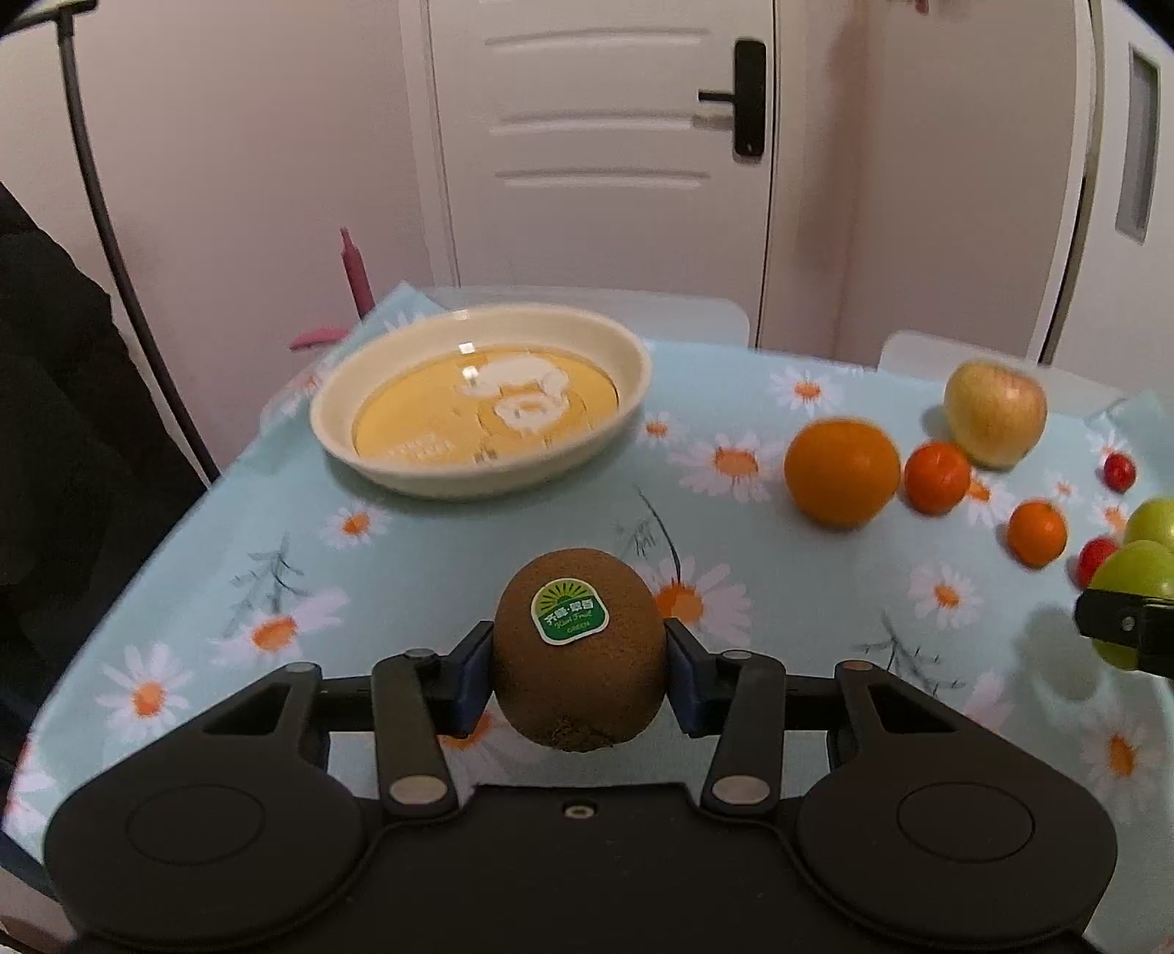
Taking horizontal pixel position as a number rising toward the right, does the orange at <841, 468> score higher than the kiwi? yes
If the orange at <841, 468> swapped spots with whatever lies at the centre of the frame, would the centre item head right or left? right
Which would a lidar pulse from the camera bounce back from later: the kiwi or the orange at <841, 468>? the orange
